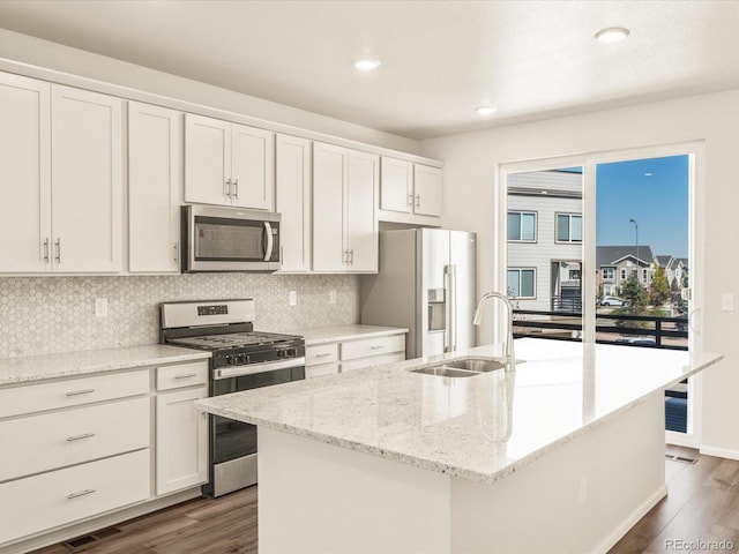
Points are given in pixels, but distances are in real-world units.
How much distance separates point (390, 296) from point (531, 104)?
185 cm

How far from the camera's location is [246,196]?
4055 mm

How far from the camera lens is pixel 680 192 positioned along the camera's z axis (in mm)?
4660

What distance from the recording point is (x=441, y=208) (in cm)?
588

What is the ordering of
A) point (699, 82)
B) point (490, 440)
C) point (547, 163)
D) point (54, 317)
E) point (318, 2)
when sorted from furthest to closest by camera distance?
point (547, 163)
point (699, 82)
point (54, 317)
point (318, 2)
point (490, 440)

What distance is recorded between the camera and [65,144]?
317cm

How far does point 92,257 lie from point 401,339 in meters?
2.48

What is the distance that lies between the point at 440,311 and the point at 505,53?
224 centimetres

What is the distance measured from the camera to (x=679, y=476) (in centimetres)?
399

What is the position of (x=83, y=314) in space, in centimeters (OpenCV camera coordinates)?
(-163, 21, 357)

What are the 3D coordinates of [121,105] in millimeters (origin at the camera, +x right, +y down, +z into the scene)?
(-1350, -935, 3400)

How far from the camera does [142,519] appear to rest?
131 inches

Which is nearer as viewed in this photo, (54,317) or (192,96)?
(54,317)

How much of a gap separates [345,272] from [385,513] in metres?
3.06

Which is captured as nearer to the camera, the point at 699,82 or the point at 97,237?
the point at 97,237

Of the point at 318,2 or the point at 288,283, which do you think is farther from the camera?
the point at 288,283

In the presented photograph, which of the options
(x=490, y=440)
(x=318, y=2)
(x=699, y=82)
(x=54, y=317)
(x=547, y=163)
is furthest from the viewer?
(x=547, y=163)

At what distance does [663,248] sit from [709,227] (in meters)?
0.38

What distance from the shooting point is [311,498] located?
2092 millimetres

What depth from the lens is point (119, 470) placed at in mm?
3186

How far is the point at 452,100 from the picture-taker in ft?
15.1

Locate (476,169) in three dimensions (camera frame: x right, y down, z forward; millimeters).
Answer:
(966, -977, 5645)

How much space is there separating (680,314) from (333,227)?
2.70m
